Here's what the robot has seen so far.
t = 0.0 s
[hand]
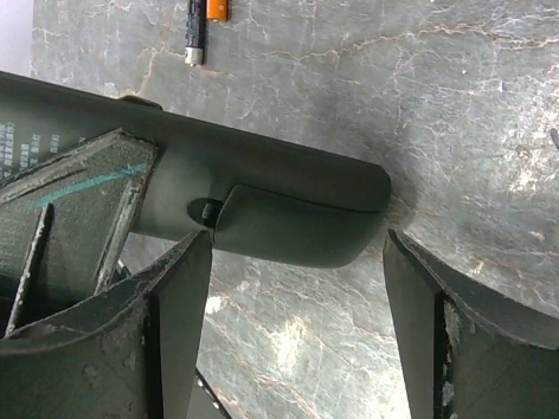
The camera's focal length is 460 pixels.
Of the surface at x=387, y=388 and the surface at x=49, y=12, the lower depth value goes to the surface at x=387, y=388.
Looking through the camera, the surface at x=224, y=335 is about 281 millimetres away.
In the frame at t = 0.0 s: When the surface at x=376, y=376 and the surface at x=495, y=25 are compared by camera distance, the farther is the surface at x=376, y=376.
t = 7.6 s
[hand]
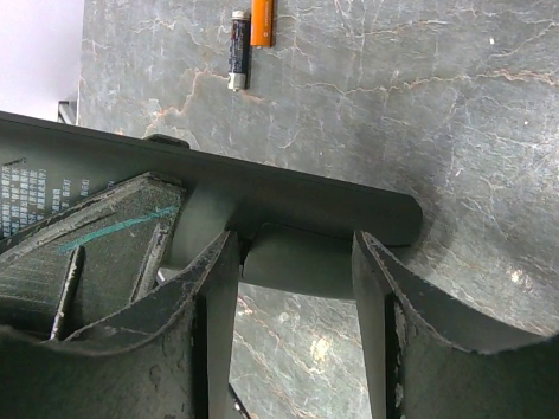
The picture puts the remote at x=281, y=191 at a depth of 146 millimetres.
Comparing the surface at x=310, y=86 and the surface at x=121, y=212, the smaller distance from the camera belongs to the surface at x=121, y=212.
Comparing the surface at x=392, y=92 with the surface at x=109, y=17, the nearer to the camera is the surface at x=392, y=92.
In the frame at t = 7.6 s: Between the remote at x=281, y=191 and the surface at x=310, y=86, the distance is 89 millimetres.
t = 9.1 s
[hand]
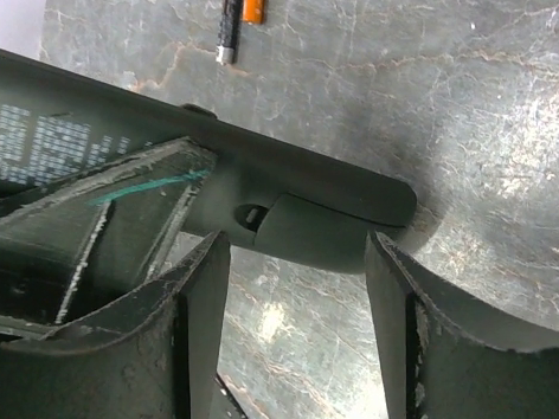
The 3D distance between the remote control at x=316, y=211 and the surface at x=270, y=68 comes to 115 millimetres.
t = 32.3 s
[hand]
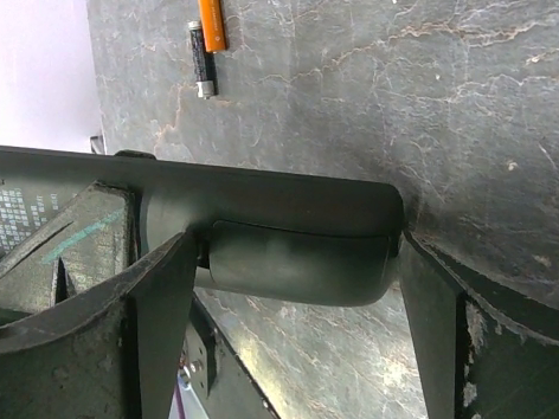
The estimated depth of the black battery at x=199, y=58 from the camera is 256 millimetres.
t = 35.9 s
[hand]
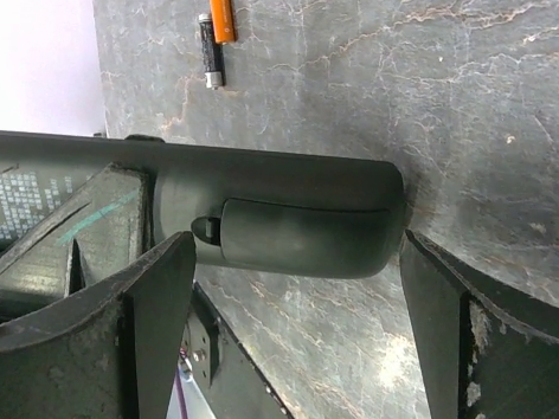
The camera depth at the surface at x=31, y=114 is 588 millimetres.
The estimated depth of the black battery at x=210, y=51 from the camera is 264 millimetres.
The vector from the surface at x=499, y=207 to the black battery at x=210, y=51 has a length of 190 millimetres.
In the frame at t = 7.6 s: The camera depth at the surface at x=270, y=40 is 234 millimetres.
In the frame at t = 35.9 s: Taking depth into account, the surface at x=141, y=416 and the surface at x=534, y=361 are 79 millimetres apart.
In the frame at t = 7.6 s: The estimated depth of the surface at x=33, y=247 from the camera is 135 millimetres.
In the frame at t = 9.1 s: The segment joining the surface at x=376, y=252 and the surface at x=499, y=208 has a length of 70 millimetres.
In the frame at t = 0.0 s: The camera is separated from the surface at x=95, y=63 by 381 millimetres.
